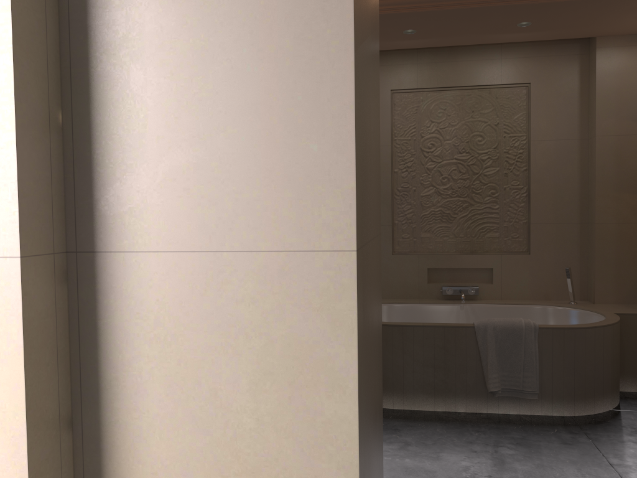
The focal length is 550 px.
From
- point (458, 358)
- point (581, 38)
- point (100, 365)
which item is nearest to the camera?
point (100, 365)

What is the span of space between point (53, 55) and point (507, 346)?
302 centimetres

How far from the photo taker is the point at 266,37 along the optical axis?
841mm

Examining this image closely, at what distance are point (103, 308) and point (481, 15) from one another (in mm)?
3388

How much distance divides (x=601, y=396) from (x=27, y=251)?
136 inches

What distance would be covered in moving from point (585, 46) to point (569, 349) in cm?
235

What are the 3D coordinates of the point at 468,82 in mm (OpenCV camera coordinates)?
(1177, -1226, 4323)

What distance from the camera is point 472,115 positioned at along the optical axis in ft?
14.3

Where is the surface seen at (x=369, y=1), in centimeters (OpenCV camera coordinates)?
(11, -50, 117)

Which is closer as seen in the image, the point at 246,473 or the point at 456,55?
the point at 246,473

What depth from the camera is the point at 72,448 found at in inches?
36.2

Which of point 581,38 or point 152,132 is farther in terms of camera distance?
point 581,38

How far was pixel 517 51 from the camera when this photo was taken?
4.25m

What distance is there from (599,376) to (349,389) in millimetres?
3049

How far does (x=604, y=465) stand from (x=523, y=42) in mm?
3056

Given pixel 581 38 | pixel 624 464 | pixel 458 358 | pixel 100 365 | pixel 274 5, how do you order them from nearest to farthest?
pixel 274 5, pixel 100 365, pixel 624 464, pixel 458 358, pixel 581 38

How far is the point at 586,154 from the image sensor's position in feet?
13.8

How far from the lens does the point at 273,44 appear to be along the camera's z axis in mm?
840

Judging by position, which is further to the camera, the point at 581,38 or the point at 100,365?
the point at 581,38

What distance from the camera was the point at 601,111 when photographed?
13.2 feet

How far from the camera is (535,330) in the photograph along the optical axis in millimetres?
3286

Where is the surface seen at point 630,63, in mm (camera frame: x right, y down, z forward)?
(2259, -1272, 3994)

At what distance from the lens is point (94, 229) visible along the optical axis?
900 mm
